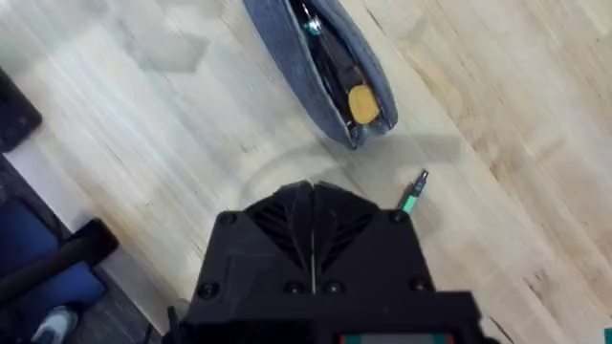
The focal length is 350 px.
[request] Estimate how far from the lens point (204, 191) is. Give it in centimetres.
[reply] Roughly 42.5 cm.
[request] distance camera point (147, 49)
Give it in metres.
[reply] About 0.407 m from the camera.
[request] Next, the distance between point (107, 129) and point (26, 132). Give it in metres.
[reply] That's roughly 0.096 m.
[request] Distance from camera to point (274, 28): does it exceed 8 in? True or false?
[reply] true
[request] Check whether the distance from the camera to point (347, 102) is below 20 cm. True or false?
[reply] false
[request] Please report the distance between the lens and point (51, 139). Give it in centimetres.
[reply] I'd estimate 42.4 cm.
